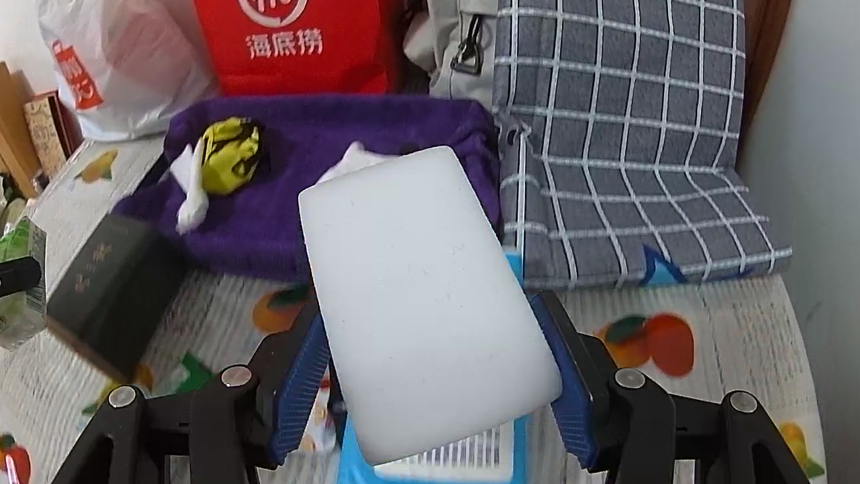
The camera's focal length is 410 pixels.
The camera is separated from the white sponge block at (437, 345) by 3.6 inches.
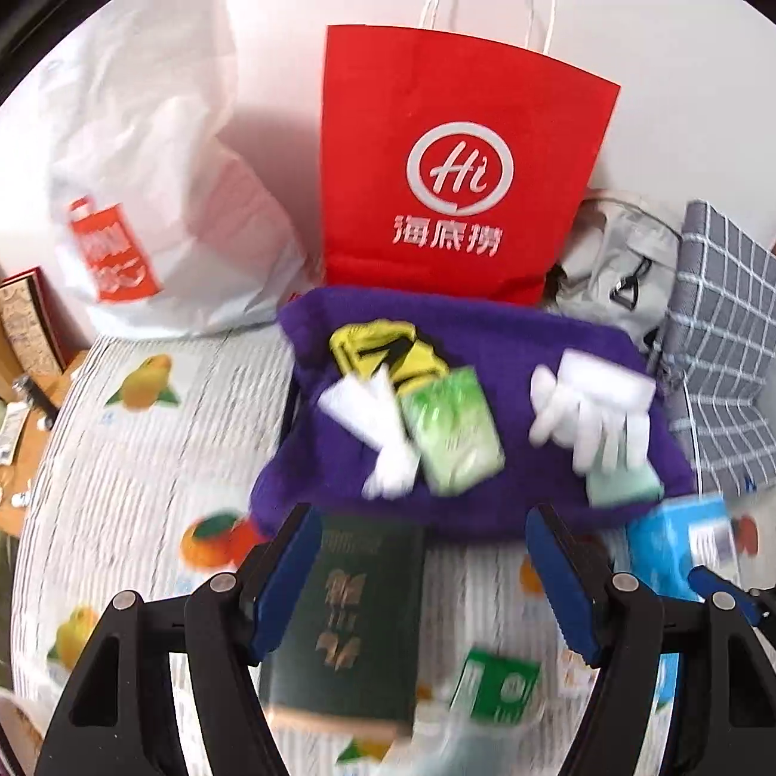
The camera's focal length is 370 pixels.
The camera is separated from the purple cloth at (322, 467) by 10.0 inches.
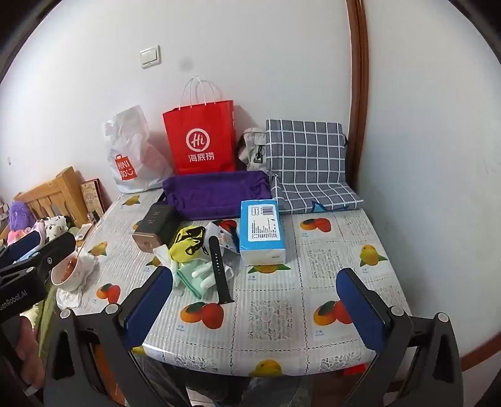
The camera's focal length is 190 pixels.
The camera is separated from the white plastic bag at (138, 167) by 22.3 inches.
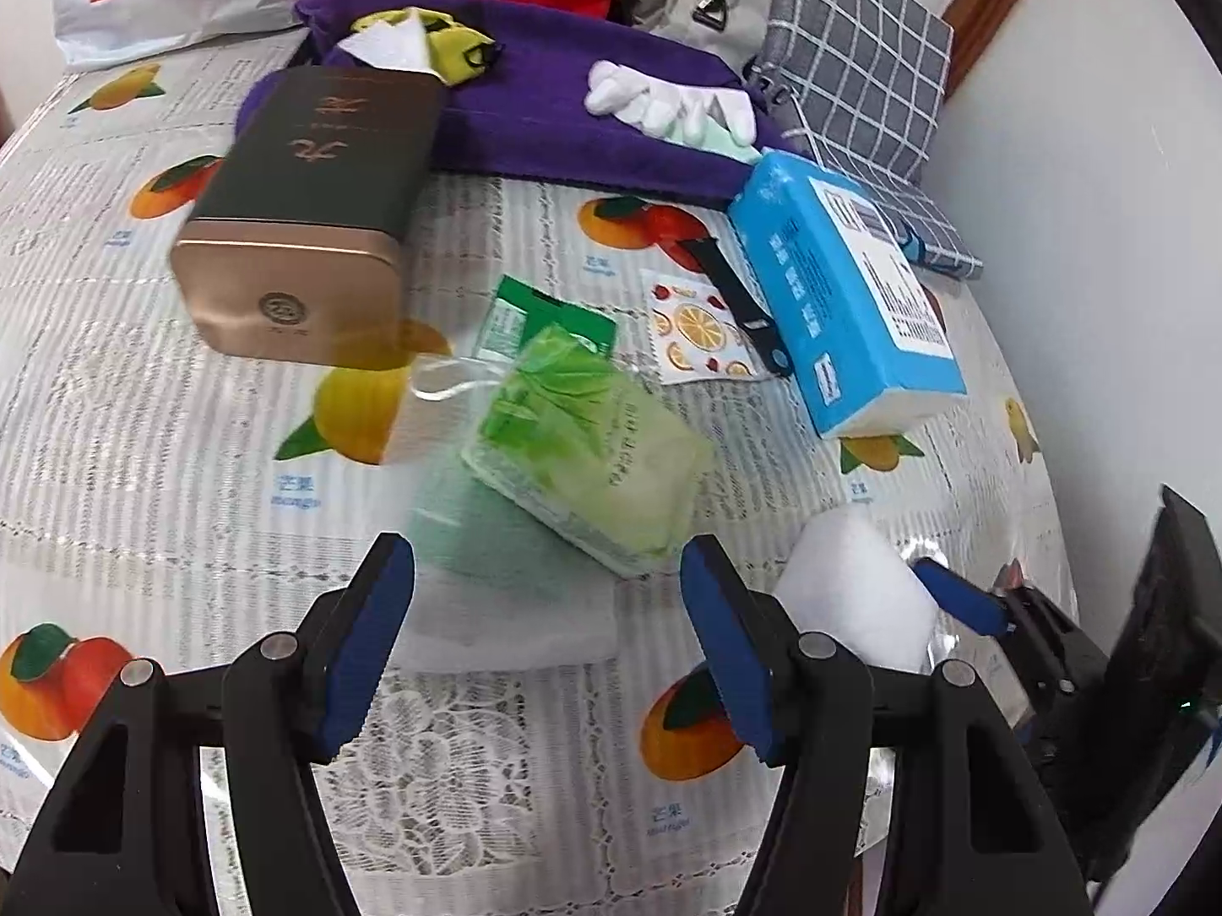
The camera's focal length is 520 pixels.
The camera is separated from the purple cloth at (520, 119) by 9.0 inches.
